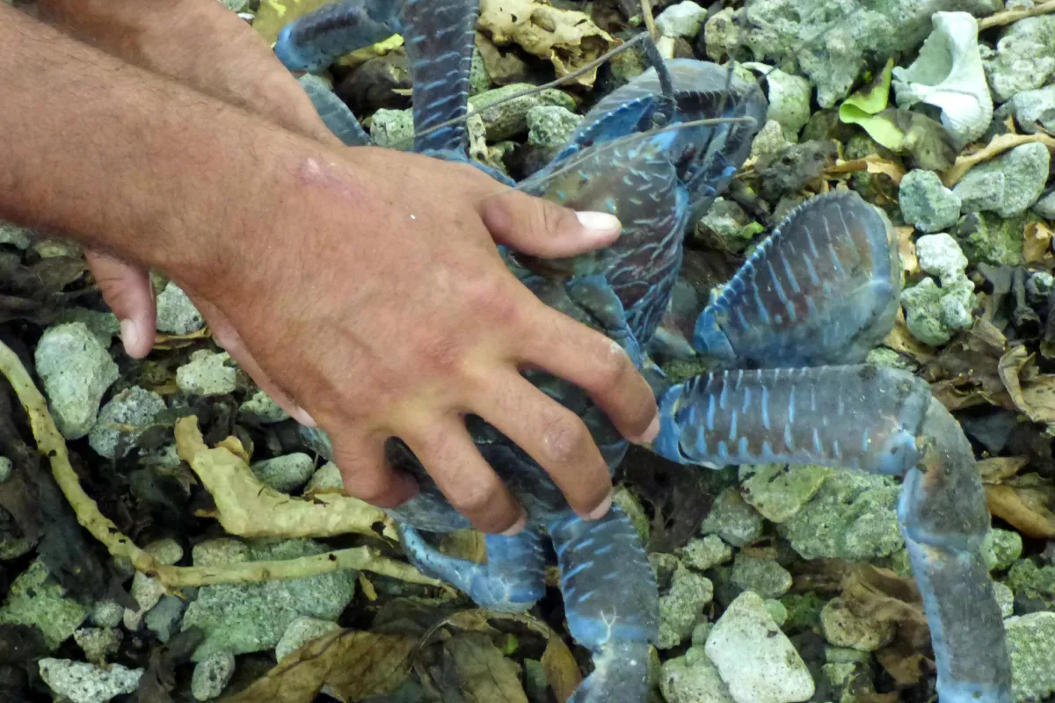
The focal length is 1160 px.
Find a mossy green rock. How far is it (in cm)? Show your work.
Pixel: (267, 603)
Edge pixels: (183, 628), (353, 571)
Size in the image = √((353 − 183)² + (628 − 571)²) = 179 px
Actual size ≈ 7.3 cm
Depth = focal length × actual size ÷ size in the image = 1160 × 7.3 ÷ 179 = 47.3 cm
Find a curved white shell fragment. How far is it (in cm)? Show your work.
Pixel: (949, 77)
Edge pixels: (938, 12), (961, 146)
Size in the image = √((961 − 938)² + (146 − 12)²) = 136 px
Actual size ≈ 6.2 cm
Depth = focal length × actual size ÷ size in the image = 1160 × 6.2 ÷ 136 = 52.9 cm
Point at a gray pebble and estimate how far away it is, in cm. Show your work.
Pixel: (74, 375)
Edge pixels: (69, 323), (79, 438)
Size in the image = √((79 − 69)² + (438 − 323)²) = 115 px
Actual size ≈ 4.8 cm
Depth = focal length × actual size ÷ size in the image = 1160 × 4.8 ÷ 115 = 48.4 cm
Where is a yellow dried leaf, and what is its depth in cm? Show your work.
Pixel: (268, 502)
Edge pixels: (179, 455), (395, 539)
Size in the image = √((395 − 179)² + (539 − 455)²) = 232 px
Actual size ≈ 9.4 cm
Depth = focal length × actual size ÷ size in the image = 1160 × 9.4 ÷ 232 = 47.0 cm
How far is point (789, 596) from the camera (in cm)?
46.8
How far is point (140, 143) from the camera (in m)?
0.341
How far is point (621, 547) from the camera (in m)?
0.407
